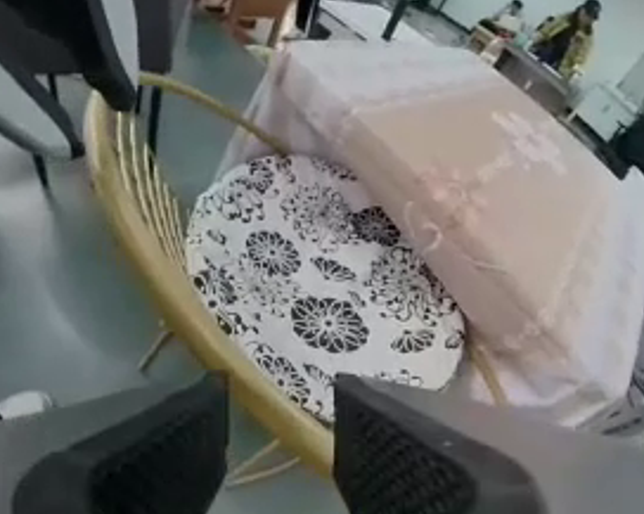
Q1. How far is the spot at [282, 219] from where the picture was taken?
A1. ~51.9 centimeters.

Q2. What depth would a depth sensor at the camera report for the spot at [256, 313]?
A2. ~42.6 centimeters.

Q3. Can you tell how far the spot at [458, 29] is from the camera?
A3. ~473.5 centimeters.

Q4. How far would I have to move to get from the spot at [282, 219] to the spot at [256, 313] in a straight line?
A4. ~15.6 centimeters.

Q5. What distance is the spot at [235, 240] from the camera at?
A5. ~46.7 centimeters.

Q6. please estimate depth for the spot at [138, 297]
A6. ~82.0 centimeters.

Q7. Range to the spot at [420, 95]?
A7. ~52.7 centimeters.

